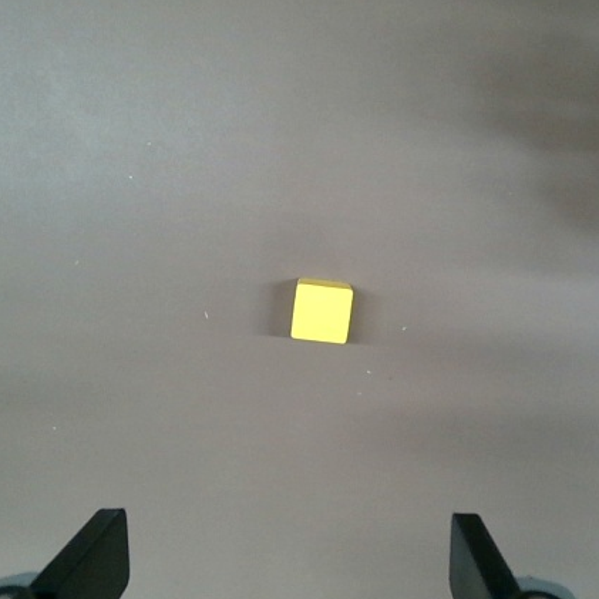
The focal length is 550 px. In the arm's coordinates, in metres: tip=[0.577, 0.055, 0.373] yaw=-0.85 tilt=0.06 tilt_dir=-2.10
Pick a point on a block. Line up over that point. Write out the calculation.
Block: pixel (322, 312)
Where the gripper would land: (307, 329)
Gap right in the image ≈ 0.012 m
Gap up in the image ≈ 0.016 m
Image right, in the arm's axes = (cos(yaw), sin(yaw)) = (cos(-0.85), sin(-0.85)) = (0.660, -0.751)
Image up, in the arm's axes = (-sin(yaw), cos(yaw)) = (0.751, 0.660)
Move = gap right * image right + gap up * image up = 0.012 * (0.660, -0.751) + 0.016 * (0.751, 0.660) = (0.020, 0.002) m
New position = tip + move = (0.577, 0.055) + (0.020, 0.002) = (0.597, 0.057) m
Distance to move = sqrt(0.020^2 + 0.002^2) = 0.02010 m
Lined up before moving (within 0.02 m)? 0.02010 >= 0.02, so no
